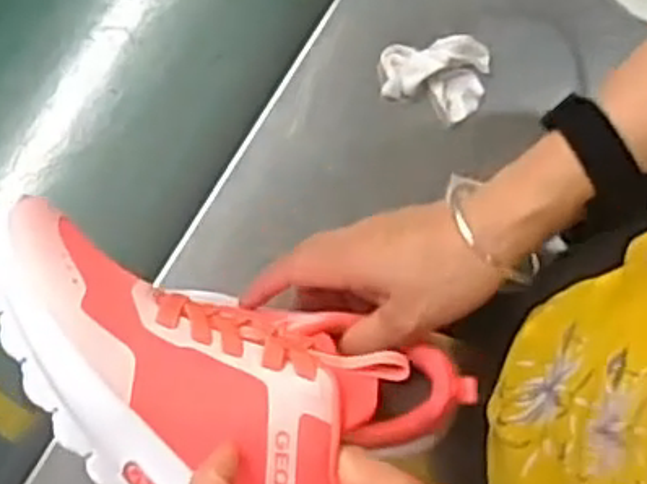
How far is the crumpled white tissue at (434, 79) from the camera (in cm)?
60.6
